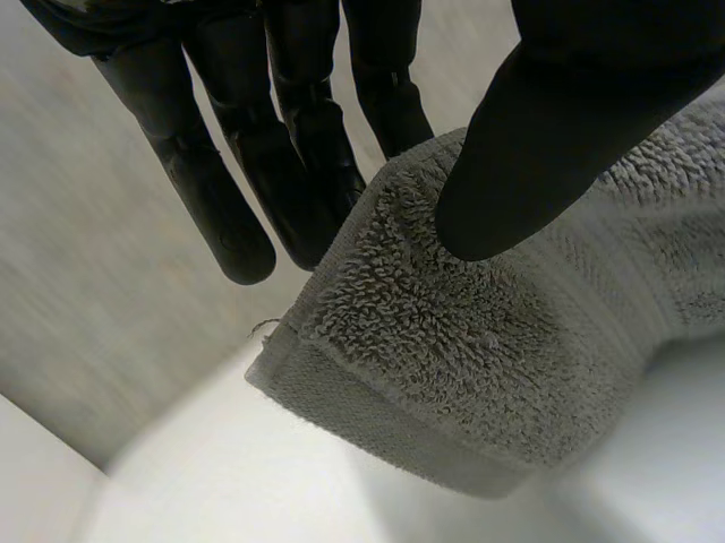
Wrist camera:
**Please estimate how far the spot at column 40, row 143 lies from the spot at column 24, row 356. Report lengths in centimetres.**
27.4 cm

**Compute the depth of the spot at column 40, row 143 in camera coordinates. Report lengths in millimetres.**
529 mm

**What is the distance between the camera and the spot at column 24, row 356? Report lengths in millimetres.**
572 mm

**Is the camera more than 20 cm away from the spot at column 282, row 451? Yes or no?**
yes

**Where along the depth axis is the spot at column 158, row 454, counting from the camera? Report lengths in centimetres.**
54.1 cm

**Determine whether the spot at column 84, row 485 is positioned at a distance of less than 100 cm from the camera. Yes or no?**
yes

